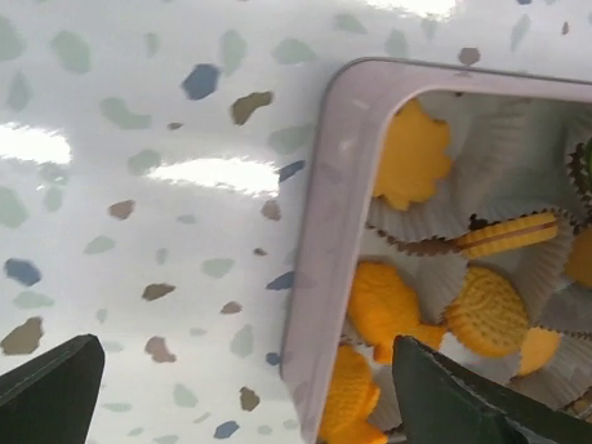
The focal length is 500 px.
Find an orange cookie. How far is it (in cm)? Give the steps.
Pixel: (414, 161)
Edges: (405, 210), (426, 114)
Apparent size = √((426 - 405)² + (210 - 114)²) = 98 px
Real size ≈ 4.1 cm
Depth = focal length × real size / apparent size = 500 × 4.1 / 98 = 20.9 cm
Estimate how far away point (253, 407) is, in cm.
29.2
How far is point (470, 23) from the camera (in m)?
0.211
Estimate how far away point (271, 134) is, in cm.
21.6
